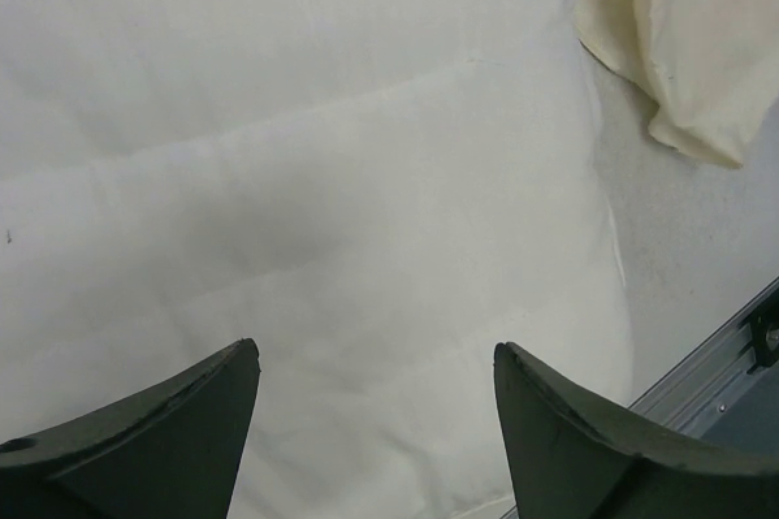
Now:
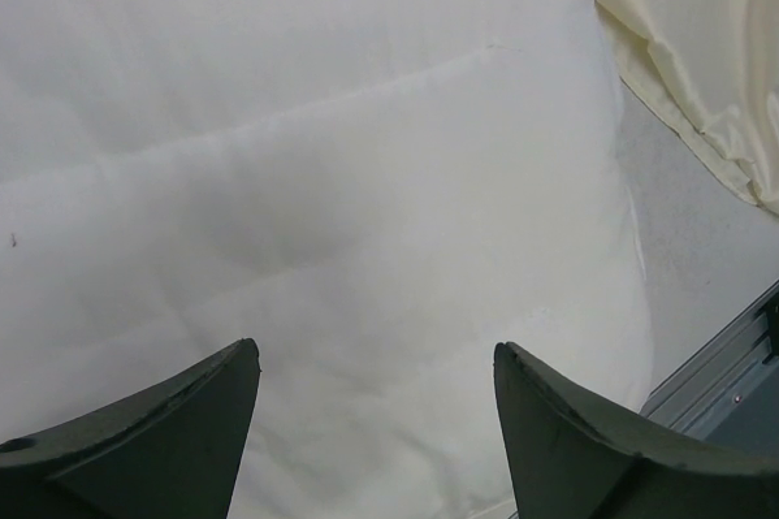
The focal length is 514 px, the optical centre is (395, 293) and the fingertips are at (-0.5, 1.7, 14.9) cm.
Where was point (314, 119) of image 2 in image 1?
[299, 127]
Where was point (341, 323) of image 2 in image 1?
[325, 323]
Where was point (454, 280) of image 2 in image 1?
[436, 283]
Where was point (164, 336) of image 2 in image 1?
[154, 333]
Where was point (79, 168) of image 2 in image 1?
[73, 169]
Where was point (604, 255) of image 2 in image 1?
[583, 260]
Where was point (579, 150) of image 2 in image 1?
[557, 159]
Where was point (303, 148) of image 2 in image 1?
[290, 155]
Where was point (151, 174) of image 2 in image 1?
[143, 177]
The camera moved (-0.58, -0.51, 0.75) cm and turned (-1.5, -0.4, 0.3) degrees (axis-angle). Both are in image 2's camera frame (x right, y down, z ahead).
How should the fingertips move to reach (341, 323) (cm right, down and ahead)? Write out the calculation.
In image 1: (325, 323)
Lens distortion: small
Corrected for the turn = (325, 323) rotated by (1.5, 0.4, -0.3) degrees = (329, 310)
Parallax in y = 310 - 323 = -13 px
Pixels from centre = 310 - 293 = 17 px
Depth = (focal length * move down - pixels from centre * move ahead) / parallax = (514 * (-0.51) - 17 * 0.75) / (-13) = (-262.14 - 12.75) / (-13) = -274.89 / (-13) = 21.1 cm
Right of the camera = (x - centre x) * depth / focal length = (341 - 395) * 21.1 / 514 = -2.2 cm
Down from the camera = (y - centre y) * depth / focal length = (323 - 293) * 21.1 / 514 = 1.2 cm
From the fingertips = (right, down, depth) - fingertips = (-2.2, 1.2, 21.1) - (-0.5, 1.7, 14.9) = (-1.7, -0.5, 6.2) cm
Between the fingers? no
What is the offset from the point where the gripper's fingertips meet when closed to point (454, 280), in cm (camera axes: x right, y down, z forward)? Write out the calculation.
In image 1: (436, 283)
Lens distortion: small
Corrected for the turn = (436, 283) rotated by (1.5, 0.4, -0.3) degrees = (440, 269)
Parallax in x = 440 - 454 = -14 px
Pixels from centre = 440 - 395 = 45 px
Depth = (focal length * move right - pixels from centre * move ahead) / parallax = (514 * (-0.58) - 45 * 0.75) / (-14) = (-298.12 - 33.75) / (-14) = -331.87 / (-14) = 23.7 cm
Right of the camera = (x - centre x) * depth / focal length = (454 - 395) * 23.7 / 514 = 2.7 cm
Down from the camera = (y - centre y) * depth / focal length = (280 - 293) * 23.7 / 514 = -0.6 cm
From the fingertips = (right, down, depth) - fingertips = (2.7, -0.6, 23.7) - (-0.5, 1.7, 14.9) = (3.2, -2.3, 8.8) cm
Between the fingers? no
